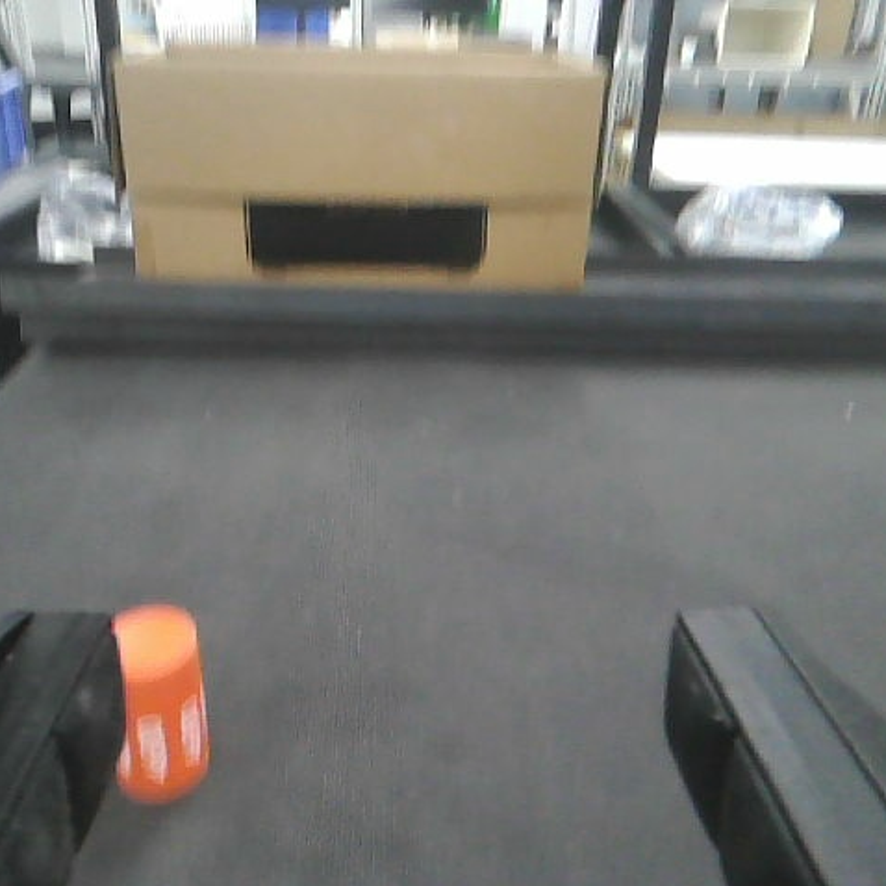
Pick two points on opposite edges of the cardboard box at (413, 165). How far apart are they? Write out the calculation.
Physical size ~ 44.7 cm
Endpoints: (123, 159), (593, 170)
Size in the image = sqrt((593 - 123)**2 + (170 - 159)**2) = 470 px
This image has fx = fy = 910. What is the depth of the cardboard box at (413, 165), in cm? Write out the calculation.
Depth = focal length * physical size / size in the image = 910 * 44.7 / 470 = 86.5 cm
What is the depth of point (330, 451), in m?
0.750
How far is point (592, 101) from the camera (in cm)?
86.1
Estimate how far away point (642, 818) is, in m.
0.440
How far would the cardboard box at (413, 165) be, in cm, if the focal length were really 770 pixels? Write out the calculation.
Depth = focal length * physical size / size in the image = 770 * 44.7 / 470 = 73.2 cm
